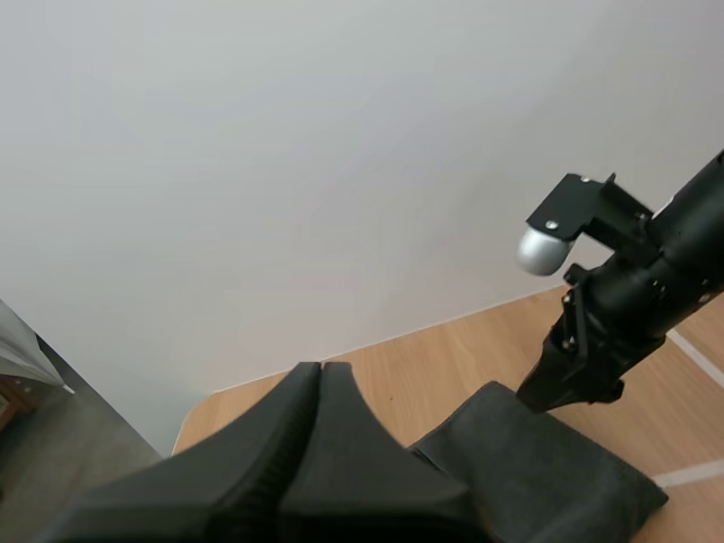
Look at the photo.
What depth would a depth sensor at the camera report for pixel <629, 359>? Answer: 272 mm
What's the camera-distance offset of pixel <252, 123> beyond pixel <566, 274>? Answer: 185 mm
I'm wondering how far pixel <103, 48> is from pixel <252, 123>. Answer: 158 mm
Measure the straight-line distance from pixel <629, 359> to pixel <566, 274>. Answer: 67 mm
